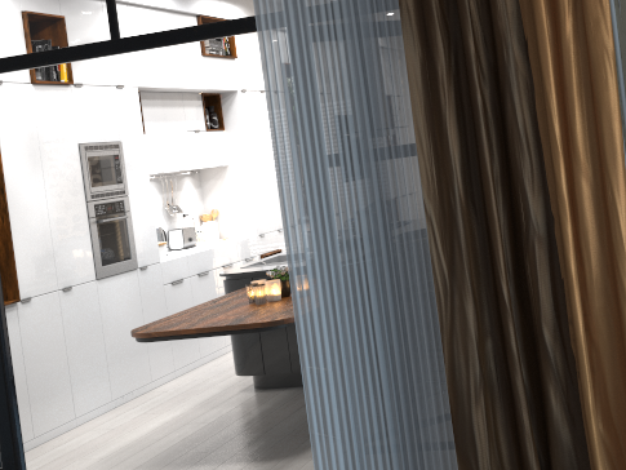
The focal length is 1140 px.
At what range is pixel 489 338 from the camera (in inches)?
139

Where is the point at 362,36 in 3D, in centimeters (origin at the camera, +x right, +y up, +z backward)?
(16, 64, -366)

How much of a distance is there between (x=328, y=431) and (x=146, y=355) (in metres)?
5.50

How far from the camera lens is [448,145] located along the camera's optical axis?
3481 millimetres

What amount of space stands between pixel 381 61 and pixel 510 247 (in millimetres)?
723

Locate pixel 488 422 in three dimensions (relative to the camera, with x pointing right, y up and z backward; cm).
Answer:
(54, -57, -351)

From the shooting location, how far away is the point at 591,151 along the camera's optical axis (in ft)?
11.2

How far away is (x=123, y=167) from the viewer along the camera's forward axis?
29.7 ft

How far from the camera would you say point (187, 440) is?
7258mm

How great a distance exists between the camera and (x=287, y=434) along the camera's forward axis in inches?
277

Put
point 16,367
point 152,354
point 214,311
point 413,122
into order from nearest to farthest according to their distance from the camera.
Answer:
point 413,122
point 214,311
point 16,367
point 152,354

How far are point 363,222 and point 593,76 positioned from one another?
2.89ft

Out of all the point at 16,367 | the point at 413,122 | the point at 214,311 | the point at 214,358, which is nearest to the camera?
the point at 413,122

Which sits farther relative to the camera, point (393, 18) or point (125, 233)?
point (125, 233)

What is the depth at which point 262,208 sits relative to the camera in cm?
1154

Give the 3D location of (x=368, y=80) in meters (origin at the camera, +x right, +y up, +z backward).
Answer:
(0.18, 0.50, -3.67)

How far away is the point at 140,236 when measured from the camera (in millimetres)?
9229

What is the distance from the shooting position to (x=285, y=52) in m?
3.78

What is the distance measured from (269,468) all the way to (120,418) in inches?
87.2

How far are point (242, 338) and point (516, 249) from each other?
16.6ft

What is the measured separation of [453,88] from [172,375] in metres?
6.42

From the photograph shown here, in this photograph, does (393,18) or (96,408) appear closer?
(393,18)

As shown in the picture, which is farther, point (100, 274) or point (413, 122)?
point (100, 274)
